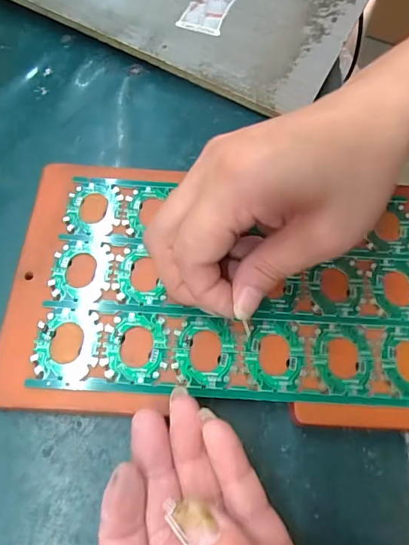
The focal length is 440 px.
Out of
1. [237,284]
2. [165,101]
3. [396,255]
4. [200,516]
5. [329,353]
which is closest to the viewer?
[200,516]

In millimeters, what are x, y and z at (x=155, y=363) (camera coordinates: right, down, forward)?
(-24, 43, 218)

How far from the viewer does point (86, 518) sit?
20.6 centimetres

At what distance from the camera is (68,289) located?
23.1cm

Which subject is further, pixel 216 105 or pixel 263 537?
pixel 216 105

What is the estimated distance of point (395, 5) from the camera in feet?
4.407

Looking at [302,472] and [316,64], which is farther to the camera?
[316,64]

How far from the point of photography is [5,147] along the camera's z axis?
0.284 metres

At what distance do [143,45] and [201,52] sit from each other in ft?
0.140

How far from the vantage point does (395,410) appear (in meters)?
0.214

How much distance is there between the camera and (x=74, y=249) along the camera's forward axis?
24.0cm

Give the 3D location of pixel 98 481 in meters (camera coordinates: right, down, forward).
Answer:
(-0.049, 0.095, 0.212)

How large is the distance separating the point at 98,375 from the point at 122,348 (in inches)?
0.67

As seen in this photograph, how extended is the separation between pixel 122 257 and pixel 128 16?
202mm

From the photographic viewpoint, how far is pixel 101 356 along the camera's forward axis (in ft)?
0.714

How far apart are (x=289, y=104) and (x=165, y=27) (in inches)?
4.44

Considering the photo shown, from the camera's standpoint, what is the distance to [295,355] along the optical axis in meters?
0.222

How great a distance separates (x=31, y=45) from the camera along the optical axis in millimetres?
324

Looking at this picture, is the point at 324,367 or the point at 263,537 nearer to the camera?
the point at 263,537

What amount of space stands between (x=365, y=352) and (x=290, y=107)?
0.174 m

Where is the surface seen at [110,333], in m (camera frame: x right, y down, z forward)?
(-0.047, 0.029, 0.222)

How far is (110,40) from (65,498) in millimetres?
293

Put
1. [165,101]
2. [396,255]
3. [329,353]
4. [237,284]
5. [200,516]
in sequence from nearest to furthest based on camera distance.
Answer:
[200,516], [237,284], [329,353], [396,255], [165,101]
